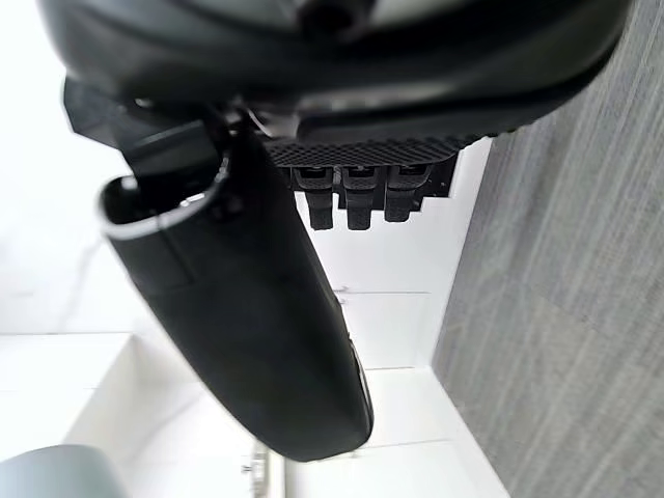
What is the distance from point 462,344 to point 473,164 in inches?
27.56

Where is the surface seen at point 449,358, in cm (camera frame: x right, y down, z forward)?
(47.7, 44.2, 133.5)

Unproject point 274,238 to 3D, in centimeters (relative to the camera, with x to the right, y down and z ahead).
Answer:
(-1.1, -0.3, 5.4)

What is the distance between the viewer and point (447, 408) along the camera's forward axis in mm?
1270

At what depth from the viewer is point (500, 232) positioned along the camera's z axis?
1.060 meters

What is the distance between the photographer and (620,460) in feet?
2.231

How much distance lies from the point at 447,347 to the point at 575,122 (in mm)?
928

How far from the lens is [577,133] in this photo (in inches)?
31.46

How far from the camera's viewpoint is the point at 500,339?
3.443 ft

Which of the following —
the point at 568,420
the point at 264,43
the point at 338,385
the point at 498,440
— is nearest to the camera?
the point at 264,43

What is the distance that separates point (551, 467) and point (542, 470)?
0.133 feet

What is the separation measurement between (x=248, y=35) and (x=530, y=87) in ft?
0.150

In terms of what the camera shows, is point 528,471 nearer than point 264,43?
No

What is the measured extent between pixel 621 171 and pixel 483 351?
0.698 metres

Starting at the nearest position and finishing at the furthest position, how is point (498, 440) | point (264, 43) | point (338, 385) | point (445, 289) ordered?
point (264, 43)
point (338, 385)
point (498, 440)
point (445, 289)

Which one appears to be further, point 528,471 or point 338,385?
point 528,471

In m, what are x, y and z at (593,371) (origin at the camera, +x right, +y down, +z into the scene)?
(0.621, 0.283, 0.753)

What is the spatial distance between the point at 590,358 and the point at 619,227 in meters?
0.322

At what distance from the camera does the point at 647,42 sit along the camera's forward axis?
2.062 ft

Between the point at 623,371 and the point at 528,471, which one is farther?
the point at 528,471

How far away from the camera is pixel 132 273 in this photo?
0.161 feet

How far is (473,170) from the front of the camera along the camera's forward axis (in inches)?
45.80

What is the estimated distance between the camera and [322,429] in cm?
6.9
